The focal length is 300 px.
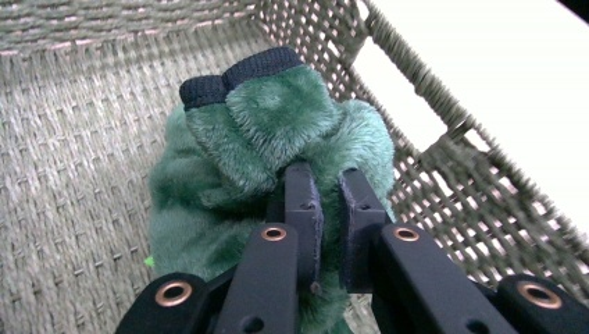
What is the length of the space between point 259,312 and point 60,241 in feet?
0.670

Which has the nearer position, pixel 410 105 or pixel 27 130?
pixel 27 130

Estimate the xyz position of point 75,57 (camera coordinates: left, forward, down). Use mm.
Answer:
(189, 258, -94)

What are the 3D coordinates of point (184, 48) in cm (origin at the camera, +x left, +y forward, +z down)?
(10.6, 28.7, -11.4)

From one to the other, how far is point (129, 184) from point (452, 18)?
1.498 ft

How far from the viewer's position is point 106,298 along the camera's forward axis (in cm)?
18.2

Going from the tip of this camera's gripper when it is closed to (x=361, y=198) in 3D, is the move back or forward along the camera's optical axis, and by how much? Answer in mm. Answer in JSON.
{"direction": "back", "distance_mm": 31}

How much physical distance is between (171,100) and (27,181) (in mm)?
115

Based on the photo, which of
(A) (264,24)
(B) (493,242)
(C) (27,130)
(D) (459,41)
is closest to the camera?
(B) (493,242)

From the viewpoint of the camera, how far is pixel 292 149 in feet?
0.346

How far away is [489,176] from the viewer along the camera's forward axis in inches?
6.18

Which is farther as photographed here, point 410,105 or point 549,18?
point 549,18

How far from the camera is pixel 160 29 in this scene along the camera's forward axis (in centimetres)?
28.6

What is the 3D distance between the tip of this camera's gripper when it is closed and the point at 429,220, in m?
0.129

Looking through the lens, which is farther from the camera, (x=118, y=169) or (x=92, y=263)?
(x=118, y=169)

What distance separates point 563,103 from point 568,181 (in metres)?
0.127

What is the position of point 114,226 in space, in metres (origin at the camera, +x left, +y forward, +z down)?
(0.122, 0.203, 0.040)

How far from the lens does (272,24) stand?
0.301 meters

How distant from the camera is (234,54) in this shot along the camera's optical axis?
0.295 metres

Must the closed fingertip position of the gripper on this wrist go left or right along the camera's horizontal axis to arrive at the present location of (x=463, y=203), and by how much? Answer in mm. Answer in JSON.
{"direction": "right", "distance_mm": 90}

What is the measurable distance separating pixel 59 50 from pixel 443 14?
18.15 inches

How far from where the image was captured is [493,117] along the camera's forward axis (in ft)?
1.117

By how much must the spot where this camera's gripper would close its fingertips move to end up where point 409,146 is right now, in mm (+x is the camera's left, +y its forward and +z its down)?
(-67, 88, -21)

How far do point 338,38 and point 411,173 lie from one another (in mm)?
112

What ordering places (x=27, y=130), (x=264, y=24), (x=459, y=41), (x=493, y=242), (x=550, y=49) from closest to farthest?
(x=493, y=242) < (x=27, y=130) < (x=264, y=24) < (x=459, y=41) < (x=550, y=49)

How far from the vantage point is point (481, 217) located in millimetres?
171

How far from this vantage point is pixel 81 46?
26.3 cm
